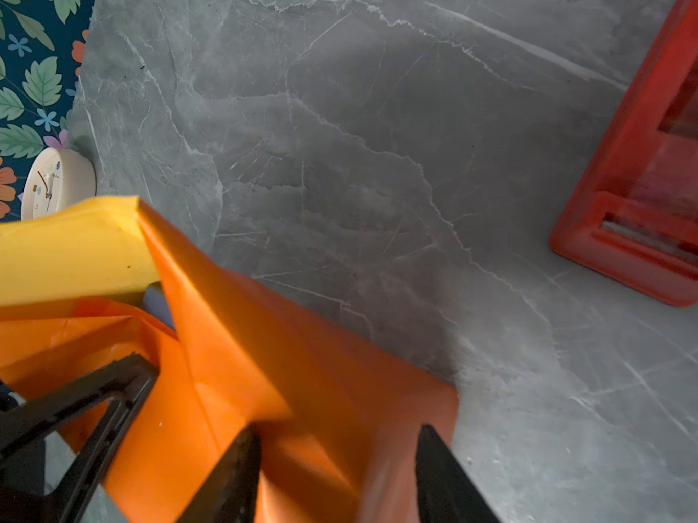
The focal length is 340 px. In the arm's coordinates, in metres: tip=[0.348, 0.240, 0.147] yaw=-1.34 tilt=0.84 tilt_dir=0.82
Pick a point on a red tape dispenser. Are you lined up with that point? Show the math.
Red tape dispenser: at (679, 179)
Where the gripper would land, going straight down: (328, 444)
Error right in the image ≈ 0.101 m
Error up in the image ≈ 0.080 m
Image right, in the arm's axes = (cos(yaw), sin(yaw)) = (cos(-1.34), sin(-1.34)) = (0.229, -0.973)
Image up, in the arm's axes = (-sin(yaw), cos(yaw)) = (0.973, 0.229)
Move = error right · image right + error up · image up = 0.101 · (0.229, -0.973) + 0.080 · (0.973, 0.229) = (0.101, -0.080) m
Goal = tip + move = (0.348, 0.240) + (0.101, -0.080) = (0.449, 0.160) m
Length of the move = √(0.101² + (-0.080)²) = 0.129 m
Lined up (within 0.02 m)? 0.129 ≥ 0.02, so no
